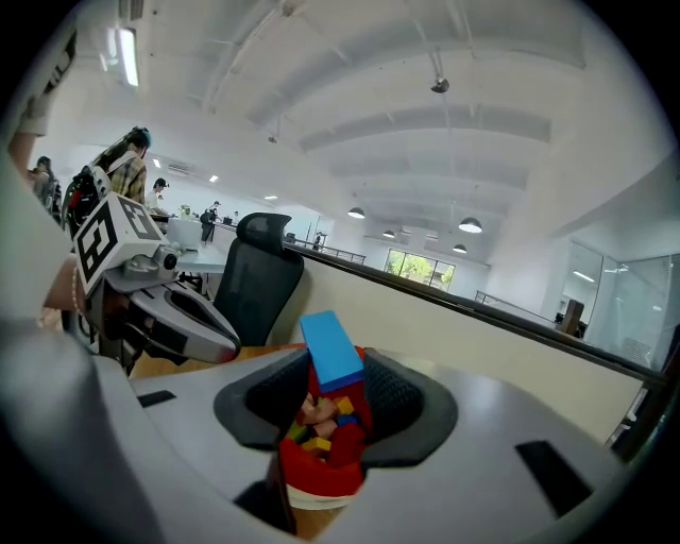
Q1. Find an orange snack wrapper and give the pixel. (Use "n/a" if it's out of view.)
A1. n/a

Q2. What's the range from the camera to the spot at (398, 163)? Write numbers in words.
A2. Three hundred forty-five centimetres.

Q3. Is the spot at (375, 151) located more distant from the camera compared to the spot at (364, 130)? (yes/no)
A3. Yes.

